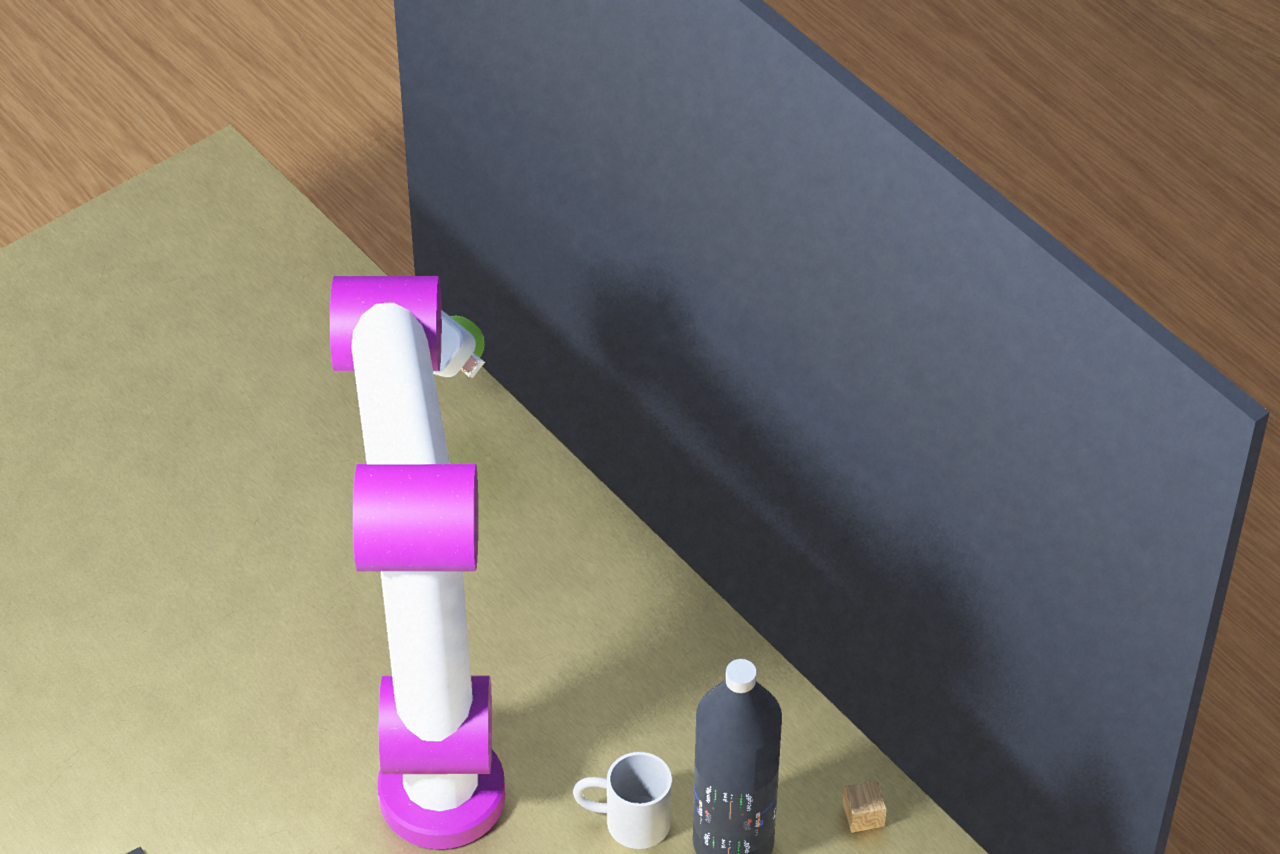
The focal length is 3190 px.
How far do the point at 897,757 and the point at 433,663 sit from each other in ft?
3.630

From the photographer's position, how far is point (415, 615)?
122.71 inches

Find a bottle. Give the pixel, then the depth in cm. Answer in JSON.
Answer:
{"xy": [736, 765], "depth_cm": 324.2}

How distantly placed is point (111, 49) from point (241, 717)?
229.1cm

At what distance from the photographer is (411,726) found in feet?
10.814

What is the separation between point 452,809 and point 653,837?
8.55 inches

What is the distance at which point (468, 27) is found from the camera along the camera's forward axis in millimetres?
4065

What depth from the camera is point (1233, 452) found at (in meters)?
3.165

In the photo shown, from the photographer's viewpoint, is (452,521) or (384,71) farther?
(384,71)

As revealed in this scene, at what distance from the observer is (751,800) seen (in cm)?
329.5

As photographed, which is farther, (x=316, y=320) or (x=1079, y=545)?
(x=316, y=320)

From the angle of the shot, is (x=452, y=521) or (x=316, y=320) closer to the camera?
(x=452, y=521)

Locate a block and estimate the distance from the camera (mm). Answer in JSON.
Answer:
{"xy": [864, 806], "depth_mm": 3413}

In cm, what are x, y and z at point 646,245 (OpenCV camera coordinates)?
(0.8, -22.6, 397.1)

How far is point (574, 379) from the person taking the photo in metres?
4.349

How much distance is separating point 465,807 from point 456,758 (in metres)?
0.116

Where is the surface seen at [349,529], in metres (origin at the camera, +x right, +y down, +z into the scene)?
(-0.337, 0.119, 3.699)

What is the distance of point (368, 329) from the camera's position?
3359 mm

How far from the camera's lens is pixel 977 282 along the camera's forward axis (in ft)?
11.123
